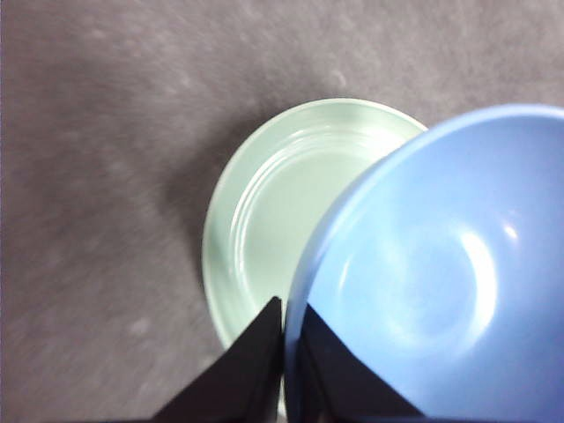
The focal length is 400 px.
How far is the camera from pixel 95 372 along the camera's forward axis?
0.21m

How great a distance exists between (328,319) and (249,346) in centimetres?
5.7

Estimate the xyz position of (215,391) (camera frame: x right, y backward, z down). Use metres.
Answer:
(-0.014, -0.074, 0.033)

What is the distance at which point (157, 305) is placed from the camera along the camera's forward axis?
22.7 cm

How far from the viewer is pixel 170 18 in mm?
265

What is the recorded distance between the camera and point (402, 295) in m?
0.16

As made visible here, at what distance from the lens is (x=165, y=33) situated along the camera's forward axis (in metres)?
0.26

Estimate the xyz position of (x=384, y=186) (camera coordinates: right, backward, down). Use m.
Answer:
(0.034, -0.141, -0.009)

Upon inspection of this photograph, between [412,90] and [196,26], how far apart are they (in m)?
0.17

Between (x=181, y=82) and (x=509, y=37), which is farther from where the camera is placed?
(x=509, y=37)

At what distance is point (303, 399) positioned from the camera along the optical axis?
100 mm

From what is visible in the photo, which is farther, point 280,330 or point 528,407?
point 528,407

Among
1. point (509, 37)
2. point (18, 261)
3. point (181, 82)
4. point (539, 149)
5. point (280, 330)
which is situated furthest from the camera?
point (509, 37)

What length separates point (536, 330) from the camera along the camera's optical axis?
0.16 metres

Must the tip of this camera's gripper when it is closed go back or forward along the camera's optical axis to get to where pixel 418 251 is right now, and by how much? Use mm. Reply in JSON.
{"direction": "forward", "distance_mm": 34}

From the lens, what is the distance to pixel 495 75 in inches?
14.00

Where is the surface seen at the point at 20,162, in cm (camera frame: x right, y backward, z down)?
(-14.6, -21.9, -2.7)

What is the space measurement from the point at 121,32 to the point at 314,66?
0.428 feet

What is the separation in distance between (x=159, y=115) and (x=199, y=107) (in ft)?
0.08

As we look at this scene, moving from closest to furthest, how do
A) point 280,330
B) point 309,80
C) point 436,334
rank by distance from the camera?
point 280,330, point 436,334, point 309,80

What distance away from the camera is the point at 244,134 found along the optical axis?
0.870 ft

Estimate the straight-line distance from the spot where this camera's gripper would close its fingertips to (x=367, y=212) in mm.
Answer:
46

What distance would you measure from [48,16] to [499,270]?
279mm

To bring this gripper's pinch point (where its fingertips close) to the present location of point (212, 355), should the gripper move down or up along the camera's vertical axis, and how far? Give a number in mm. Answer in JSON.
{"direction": "down", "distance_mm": 54}

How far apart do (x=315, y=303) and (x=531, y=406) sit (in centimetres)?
9.1

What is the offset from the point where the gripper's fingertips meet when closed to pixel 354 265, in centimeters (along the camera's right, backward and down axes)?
(2.4, -2.9, -0.9)
